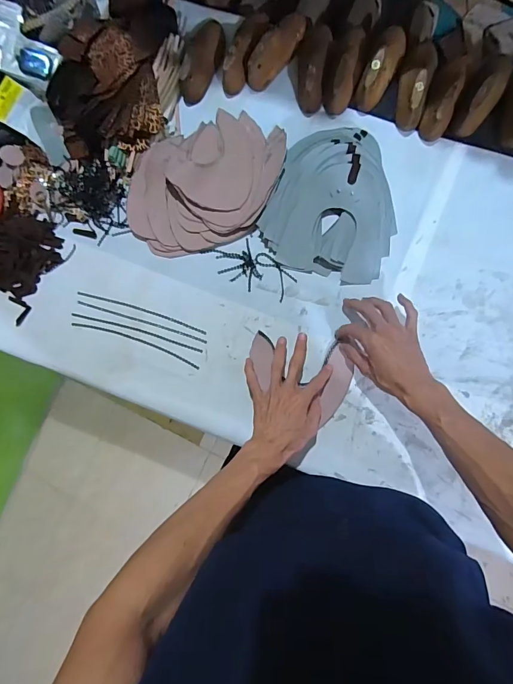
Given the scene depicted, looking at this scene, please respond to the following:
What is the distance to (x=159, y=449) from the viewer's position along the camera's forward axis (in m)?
1.478

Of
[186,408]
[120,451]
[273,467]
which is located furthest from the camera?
[120,451]

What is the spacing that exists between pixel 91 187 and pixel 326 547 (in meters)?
0.643

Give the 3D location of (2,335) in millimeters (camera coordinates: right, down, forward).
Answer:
(-449, -12, 661)

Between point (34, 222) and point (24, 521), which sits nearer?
point (34, 222)

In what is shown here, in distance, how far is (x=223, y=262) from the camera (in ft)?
2.069

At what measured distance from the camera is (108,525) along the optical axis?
1436 mm

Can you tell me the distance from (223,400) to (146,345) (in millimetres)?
166

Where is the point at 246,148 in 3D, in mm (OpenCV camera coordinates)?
(-18, -326, 631)

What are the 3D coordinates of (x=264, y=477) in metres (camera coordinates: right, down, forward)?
(0.010, 0.168, 0.465)

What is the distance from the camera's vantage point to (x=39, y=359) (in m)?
0.644

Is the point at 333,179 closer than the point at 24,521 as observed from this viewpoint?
Yes

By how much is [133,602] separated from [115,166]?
2.059 ft

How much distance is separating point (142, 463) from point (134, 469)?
38 mm

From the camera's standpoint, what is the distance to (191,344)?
632 millimetres

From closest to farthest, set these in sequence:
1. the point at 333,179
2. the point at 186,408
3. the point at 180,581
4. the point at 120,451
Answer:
the point at 180,581, the point at 333,179, the point at 186,408, the point at 120,451

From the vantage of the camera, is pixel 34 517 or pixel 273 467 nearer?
pixel 273 467

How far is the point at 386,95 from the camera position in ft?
1.996

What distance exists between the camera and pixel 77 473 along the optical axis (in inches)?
57.58

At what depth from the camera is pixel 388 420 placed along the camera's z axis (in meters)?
0.590

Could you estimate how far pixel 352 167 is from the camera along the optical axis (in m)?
0.539

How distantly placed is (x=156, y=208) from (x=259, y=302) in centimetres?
23.8

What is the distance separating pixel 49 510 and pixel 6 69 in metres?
1.484
